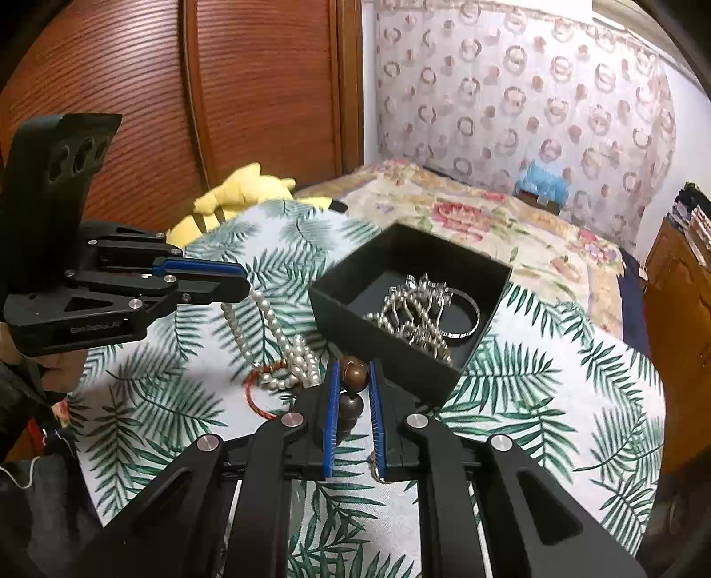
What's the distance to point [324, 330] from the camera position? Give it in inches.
~9.3 in

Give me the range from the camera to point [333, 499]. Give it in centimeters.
~14.6 cm

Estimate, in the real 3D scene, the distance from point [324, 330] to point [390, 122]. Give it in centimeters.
~224.6 cm

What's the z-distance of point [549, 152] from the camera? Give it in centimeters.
~128.7 cm

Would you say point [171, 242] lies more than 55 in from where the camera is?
nope

